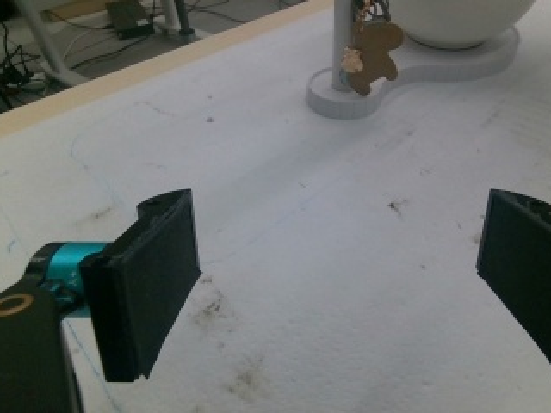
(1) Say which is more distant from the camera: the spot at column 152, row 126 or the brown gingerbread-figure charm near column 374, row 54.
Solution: The spot at column 152, row 126.
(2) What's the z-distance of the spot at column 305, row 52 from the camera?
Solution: Around 364 millimetres.
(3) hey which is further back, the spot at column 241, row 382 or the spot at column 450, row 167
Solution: The spot at column 450, row 167.
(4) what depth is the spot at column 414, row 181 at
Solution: Around 233 millimetres.
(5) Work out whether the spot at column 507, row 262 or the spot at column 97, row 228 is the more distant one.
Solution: The spot at column 97, row 228.
